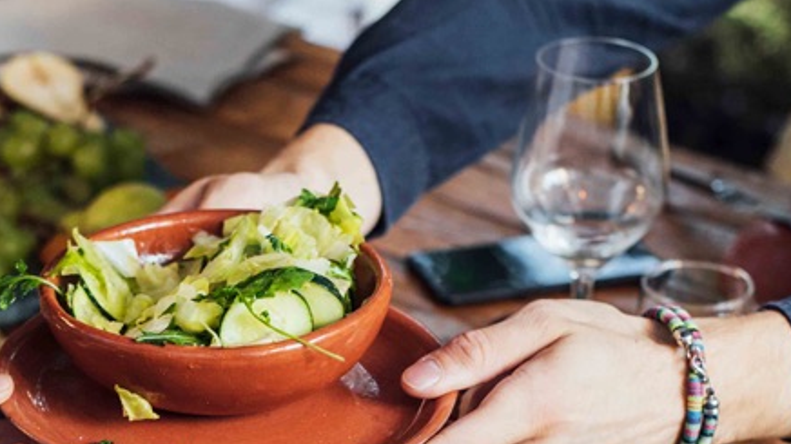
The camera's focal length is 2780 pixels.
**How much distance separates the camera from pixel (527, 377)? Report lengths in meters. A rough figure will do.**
roughly 1.22 m

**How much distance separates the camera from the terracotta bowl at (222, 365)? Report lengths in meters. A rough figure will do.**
roughly 1.15 m

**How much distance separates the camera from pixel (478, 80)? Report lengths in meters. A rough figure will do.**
roughly 1.64 m

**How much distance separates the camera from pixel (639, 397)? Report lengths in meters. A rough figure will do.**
roughly 1.25 m

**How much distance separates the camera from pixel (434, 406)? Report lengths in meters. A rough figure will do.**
roughly 1.21 m

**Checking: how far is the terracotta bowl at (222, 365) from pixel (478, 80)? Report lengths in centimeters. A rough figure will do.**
roughly 54 cm

